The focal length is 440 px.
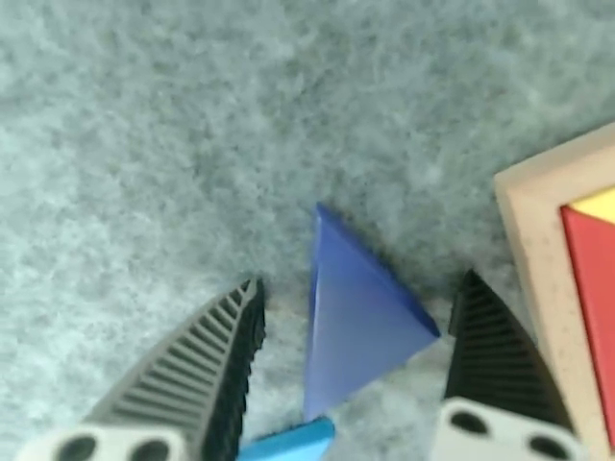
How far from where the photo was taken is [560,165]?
94mm

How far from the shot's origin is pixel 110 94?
9.1 centimetres

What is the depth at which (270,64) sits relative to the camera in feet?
0.29

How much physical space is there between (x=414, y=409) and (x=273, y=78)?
0.11m

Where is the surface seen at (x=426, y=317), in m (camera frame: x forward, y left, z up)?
(0.113, -0.033, -0.024)

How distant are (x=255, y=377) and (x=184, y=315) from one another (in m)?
0.03

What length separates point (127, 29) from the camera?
85 mm

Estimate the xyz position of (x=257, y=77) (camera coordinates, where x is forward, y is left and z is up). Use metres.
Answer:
(0.090, 0.008, 0.030)

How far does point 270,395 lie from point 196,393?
2.24 inches

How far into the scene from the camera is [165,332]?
0.394 ft

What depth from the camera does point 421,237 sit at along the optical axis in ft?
0.36

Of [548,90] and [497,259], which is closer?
[548,90]

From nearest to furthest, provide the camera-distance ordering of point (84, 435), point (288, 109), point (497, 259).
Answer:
point (84, 435), point (288, 109), point (497, 259)

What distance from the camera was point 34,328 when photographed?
119 millimetres

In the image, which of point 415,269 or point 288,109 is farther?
point 415,269

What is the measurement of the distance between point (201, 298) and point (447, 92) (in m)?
0.08

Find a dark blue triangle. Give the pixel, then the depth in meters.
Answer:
[359, 330], 0.112 meters

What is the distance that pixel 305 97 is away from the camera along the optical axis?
0.301 feet
